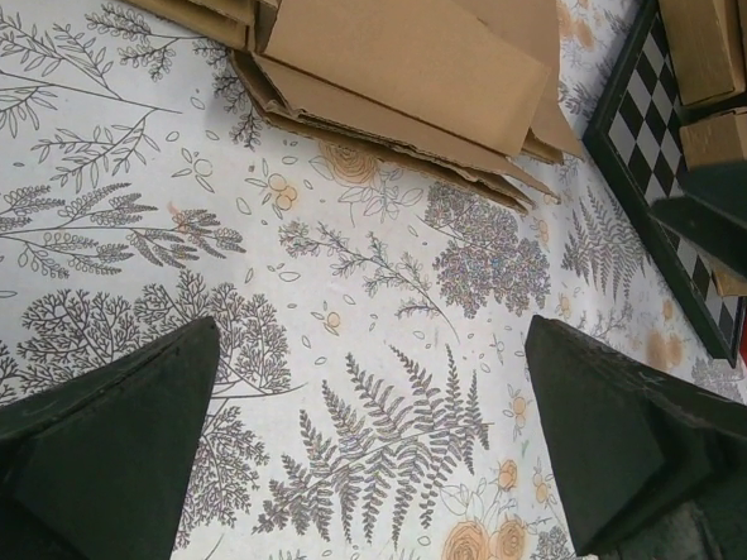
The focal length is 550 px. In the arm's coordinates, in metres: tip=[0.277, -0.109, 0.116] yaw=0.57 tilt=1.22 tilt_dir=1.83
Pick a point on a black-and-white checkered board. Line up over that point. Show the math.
Black-and-white checkered board: at (633, 129)
Where the gripper would land: (213, 350)
Offset right in the picture ≈ 0.363 m
Offset up in the picture ≈ 0.211 m
Picture right, in the arm's axes = (cos(yaw), sin(yaw)) = (cos(0.57), sin(0.57)) = (0.842, 0.540)
Picture up, in the arm's axes = (-sin(yaw), cos(yaw)) = (-0.540, 0.842)
Move = offset right × picture right + offset up × picture up = 0.363 × (0.842, 0.540) + 0.211 × (-0.540, 0.842) = (0.192, 0.374) m
New position = tip + move = (0.277, -0.109) + (0.192, 0.374) = (0.469, 0.265) m
Distance to move = √(0.192² + 0.374²) = 0.420 m
Lined up before moving (within 0.02 m)? 0.420 ≥ 0.02, so no
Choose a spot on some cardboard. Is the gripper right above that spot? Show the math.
Cardboard: at (396, 44)
Where the gripper would land: (213, 350)
Offset right in the picture ≈ 0.066 m
Offset up in the picture ≈ 0.153 m
Picture right, in the arm's axes = (cos(yaw), sin(yaw)) = (cos(0.57), sin(0.57)) = (0.842, 0.540)
Picture up, in the arm's axes = (-sin(yaw), cos(yaw)) = (-0.540, 0.842)
Move = offset right × picture right + offset up × picture up = 0.066 × (0.842, 0.540) + 0.153 × (-0.540, 0.842) = (-0.027, 0.164) m
New position = tip + move = (0.277, -0.109) + (-0.027, 0.164) = (0.250, 0.055) m
Distance to move = √((-0.027)² + 0.164²) = 0.166 m
Lined up (within 0.02 m)? 0.166 ≥ 0.02, so no
